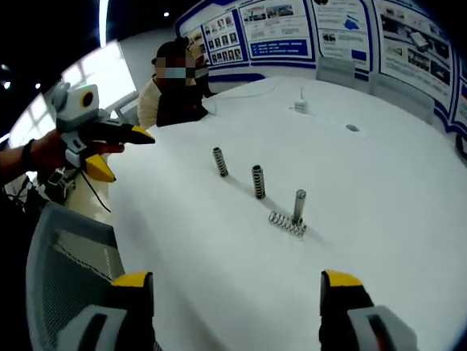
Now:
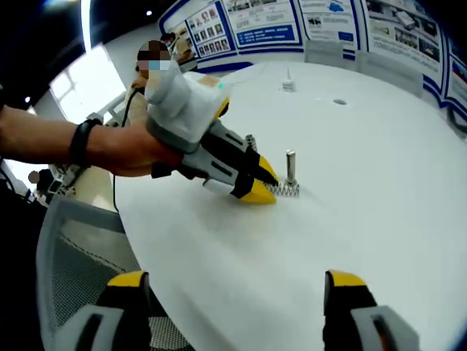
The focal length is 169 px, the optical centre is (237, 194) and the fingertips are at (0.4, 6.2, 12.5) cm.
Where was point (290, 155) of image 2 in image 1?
[300, 197]
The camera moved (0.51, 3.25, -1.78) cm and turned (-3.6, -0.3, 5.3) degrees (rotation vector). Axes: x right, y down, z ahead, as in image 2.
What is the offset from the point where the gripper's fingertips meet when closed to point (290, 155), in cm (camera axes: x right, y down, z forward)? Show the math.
Match in image 1: (300, 197)
Lens distortion: too large to triangulate
Depth by eye ≈ 19.4 cm
Right of the camera ≈ 6.4 cm
Down from the camera ≈ -4.7 cm
Offset = (right, down, depth) - fingertips = (6.4, -4.7, 19.4) - (0.4, 6.2, 12.5) = (6.0, -10.9, 6.9) cm
Between the fingers? no
